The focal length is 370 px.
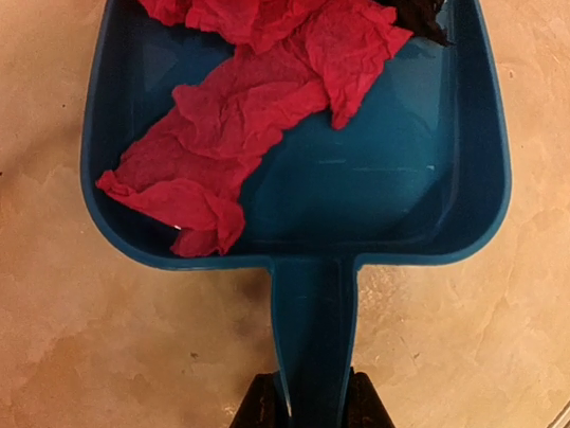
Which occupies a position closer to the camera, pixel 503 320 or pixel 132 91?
pixel 132 91

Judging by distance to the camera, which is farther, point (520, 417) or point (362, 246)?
point (520, 417)

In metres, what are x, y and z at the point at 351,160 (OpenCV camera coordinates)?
(0.020, -0.016, 0.112)

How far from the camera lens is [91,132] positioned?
3.37 inches

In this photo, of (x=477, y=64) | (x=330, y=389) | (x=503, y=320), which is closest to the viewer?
(x=330, y=389)

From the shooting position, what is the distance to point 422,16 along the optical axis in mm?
101

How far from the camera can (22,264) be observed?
0.106 meters

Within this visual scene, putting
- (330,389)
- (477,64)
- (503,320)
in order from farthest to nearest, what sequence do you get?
1. (503,320)
2. (477,64)
3. (330,389)

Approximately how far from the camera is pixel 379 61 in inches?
3.94

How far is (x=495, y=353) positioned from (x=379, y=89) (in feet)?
0.364

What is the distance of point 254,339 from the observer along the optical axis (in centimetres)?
11.6

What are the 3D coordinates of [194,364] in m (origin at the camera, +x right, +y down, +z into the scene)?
(-0.030, 0.049, 0.114)

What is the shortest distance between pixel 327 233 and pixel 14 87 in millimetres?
120

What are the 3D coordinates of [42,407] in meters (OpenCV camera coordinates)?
(-0.093, 0.073, 0.108)

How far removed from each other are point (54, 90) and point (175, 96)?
0.161 ft

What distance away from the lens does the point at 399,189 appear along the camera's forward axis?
113mm

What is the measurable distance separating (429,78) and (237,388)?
0.122 m

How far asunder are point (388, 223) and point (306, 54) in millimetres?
56

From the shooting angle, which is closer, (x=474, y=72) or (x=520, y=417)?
(x=474, y=72)

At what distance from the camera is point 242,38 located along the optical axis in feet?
0.303

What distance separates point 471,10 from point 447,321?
4.34 inches

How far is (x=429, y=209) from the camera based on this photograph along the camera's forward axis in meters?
0.113

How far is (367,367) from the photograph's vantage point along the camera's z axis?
0.394ft
